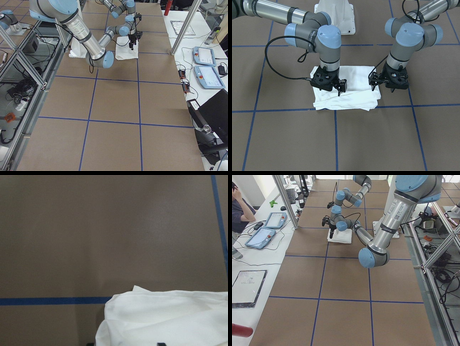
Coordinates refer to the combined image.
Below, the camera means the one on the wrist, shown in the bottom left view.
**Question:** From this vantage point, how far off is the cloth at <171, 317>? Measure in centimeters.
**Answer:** 24.2 cm.

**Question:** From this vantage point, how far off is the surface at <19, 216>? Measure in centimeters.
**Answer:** 26.2 cm.

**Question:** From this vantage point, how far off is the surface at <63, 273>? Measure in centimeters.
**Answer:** 25.1 cm.

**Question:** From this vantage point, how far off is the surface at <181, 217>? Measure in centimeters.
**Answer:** 29.1 cm.

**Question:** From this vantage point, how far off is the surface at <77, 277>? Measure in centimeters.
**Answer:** 25.2 cm.

